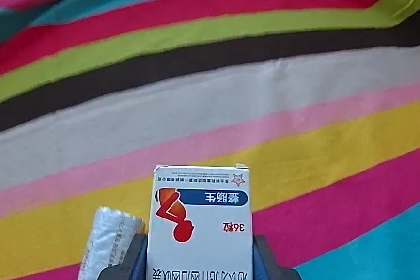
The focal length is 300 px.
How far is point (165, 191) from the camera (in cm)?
11.8
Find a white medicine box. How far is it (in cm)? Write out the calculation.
Location: (197, 279)
Endpoints: (147, 249), (252, 249)
Size in the image = 252 - 147 = 105 px
Physical size: about 3.9 cm
Depth = focal length * physical size / size in the image = 300 * 3.9 / 105 = 11.1 cm
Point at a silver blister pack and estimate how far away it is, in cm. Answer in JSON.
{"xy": [109, 245], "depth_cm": 14.2}
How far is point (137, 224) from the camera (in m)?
0.149
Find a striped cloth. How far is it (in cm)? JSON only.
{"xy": [154, 81], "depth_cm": 23.3}
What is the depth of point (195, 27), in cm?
27.5
